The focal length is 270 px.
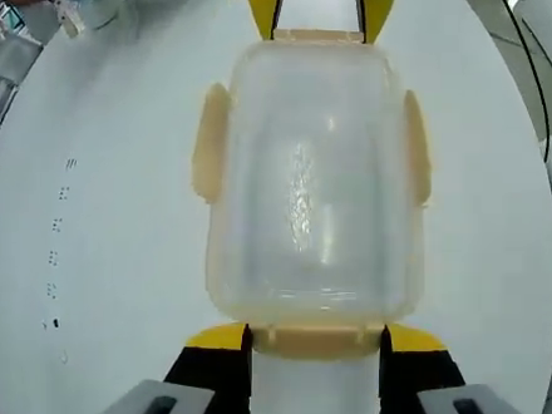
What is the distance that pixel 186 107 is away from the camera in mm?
271

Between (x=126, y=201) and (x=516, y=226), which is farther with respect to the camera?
(x=126, y=201)

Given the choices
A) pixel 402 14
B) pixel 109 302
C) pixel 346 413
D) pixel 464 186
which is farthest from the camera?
pixel 402 14

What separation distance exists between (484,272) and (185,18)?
531 mm

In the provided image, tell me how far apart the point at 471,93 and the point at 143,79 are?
0.417 m

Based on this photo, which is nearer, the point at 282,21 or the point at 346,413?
the point at 346,413

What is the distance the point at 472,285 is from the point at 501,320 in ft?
0.164

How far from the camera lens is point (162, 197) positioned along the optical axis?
0.242 m

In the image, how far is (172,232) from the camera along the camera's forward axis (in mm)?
229

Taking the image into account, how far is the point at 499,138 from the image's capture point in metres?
0.198

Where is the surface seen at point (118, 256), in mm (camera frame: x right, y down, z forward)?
(-163, 50, 234)

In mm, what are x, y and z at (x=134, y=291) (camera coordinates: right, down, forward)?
(-138, 80, 221)

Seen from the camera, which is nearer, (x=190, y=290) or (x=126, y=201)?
(x=190, y=290)

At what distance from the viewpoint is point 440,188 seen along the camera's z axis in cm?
19.8

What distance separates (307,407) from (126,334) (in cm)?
18.1

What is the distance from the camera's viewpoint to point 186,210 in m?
0.233

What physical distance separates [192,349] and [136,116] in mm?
296

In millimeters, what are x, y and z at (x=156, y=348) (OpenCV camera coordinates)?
(-115, 128, 202)

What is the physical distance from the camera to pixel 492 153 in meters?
0.196

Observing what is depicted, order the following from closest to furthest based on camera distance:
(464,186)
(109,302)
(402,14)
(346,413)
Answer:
(346,413) < (464,186) < (109,302) < (402,14)

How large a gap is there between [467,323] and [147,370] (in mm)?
291

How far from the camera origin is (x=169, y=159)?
0.253 metres

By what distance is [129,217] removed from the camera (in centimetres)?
24.4
